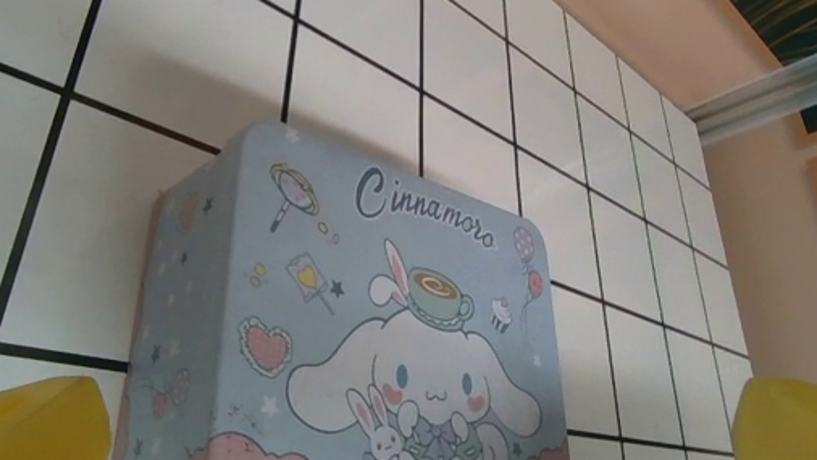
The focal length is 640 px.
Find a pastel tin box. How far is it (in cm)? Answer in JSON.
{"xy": [344, 352], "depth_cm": 21.4}
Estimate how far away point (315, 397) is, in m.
0.20
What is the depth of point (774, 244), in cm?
75.1
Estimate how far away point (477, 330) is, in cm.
26.4
